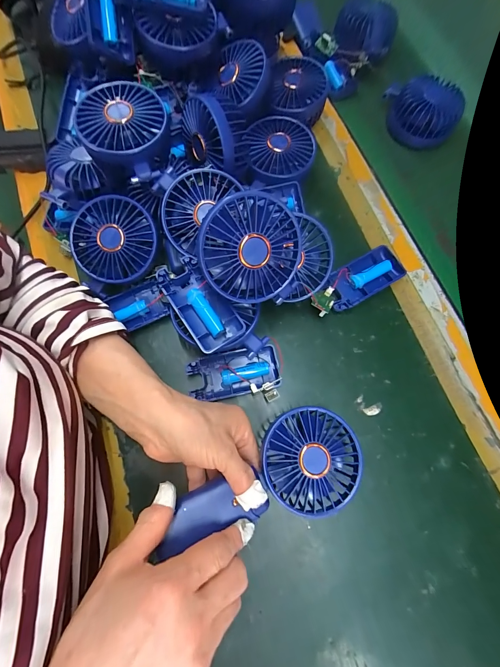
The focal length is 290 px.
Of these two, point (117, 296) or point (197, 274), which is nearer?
point (197, 274)

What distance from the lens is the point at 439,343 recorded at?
0.314 meters

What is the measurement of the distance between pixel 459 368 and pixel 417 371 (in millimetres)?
43

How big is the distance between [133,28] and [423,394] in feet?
1.656

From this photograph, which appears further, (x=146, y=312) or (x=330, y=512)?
(x=146, y=312)

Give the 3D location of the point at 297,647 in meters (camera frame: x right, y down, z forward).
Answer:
(0.041, 0.272, 0.249)

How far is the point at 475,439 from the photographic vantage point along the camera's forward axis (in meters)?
0.293

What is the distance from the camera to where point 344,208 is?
1.179 ft

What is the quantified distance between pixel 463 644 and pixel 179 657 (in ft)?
0.875

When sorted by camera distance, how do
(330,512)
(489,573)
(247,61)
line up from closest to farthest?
(330,512) → (489,573) → (247,61)

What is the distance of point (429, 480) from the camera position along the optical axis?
287 mm

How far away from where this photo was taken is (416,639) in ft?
0.828

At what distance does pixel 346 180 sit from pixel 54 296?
1.174 ft

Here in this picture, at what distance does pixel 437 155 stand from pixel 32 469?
556 millimetres

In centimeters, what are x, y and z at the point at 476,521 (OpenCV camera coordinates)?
(21.8, 18.1, 27.7)

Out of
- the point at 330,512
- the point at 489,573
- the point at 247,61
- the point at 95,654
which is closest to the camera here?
the point at 95,654

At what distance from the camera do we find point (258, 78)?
32.1 centimetres

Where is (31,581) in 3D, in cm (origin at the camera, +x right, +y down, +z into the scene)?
(-12.3, 13.9, 16.2)

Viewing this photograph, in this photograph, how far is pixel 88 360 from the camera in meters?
0.230

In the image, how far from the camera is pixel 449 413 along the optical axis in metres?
0.300

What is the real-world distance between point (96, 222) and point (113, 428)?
0.698ft

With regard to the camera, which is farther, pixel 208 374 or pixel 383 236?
pixel 383 236

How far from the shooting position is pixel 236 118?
292 mm
